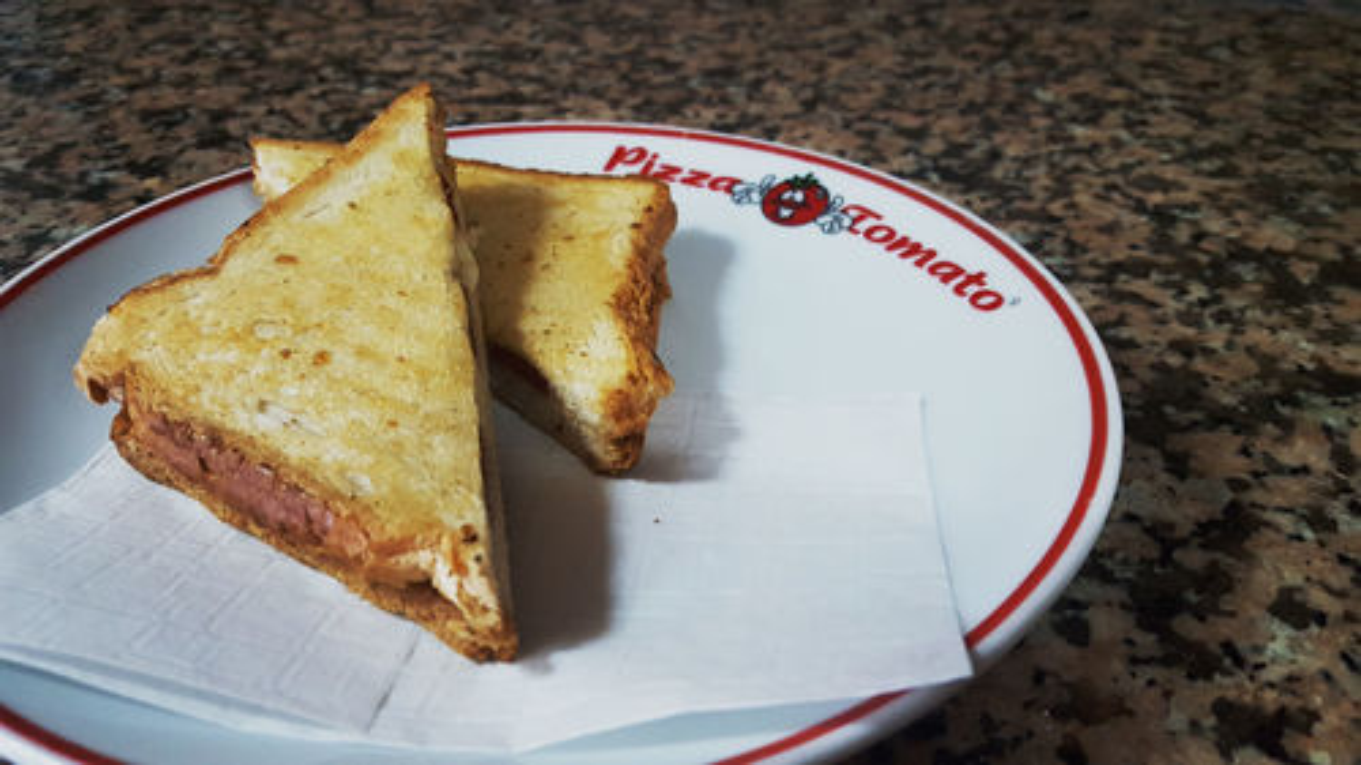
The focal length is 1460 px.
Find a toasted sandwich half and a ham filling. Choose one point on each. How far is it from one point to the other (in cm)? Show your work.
Toasted sandwich half: at (330, 387), depth ≈ 33.3 cm
Ham filling: at (246, 485), depth ≈ 32.7 cm
Offset across the image ≈ 2.8 cm
Depth offset = 33.3 − 32.7 = 0.6 cm
Total distance = √(offset across the image² + depth offset²) = √(2.8² + 0.6²) = 2.9 cm
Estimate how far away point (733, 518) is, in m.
0.327
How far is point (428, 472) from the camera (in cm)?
31.4
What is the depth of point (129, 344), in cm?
35.0
